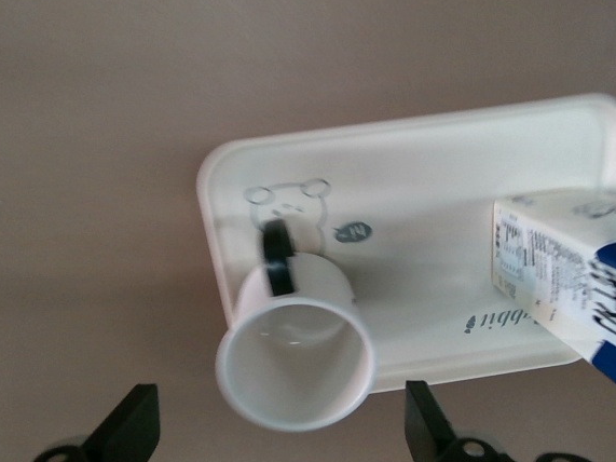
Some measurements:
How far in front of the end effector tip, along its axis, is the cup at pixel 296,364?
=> It's 15.1 cm.
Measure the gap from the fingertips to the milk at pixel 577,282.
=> 18.6 cm away.
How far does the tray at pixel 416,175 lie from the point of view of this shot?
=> Looks like 30.5 cm.
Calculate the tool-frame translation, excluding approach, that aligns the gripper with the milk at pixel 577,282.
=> It's 16.6 cm right and 2.7 cm up.
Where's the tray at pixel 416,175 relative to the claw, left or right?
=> I'm going with right.
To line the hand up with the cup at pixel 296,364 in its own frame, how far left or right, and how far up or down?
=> Shift 0.1 cm left and 5.1 cm down.
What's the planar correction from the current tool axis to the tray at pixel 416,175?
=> Shift 8.7 cm right and 9.2 cm up.
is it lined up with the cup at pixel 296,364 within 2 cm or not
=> no
